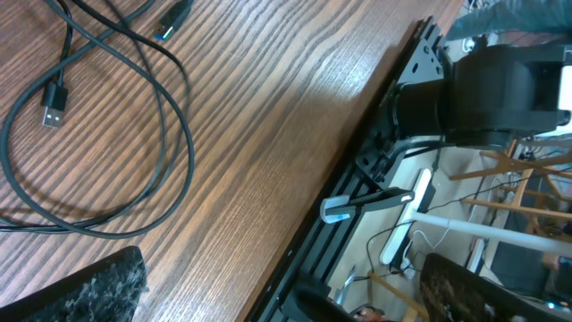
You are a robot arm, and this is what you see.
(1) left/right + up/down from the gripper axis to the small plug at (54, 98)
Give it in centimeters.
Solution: Left: 16.0 centimeters, then up: 2.4 centimeters.
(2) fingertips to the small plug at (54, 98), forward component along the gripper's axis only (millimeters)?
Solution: Approximately 126 millimeters.
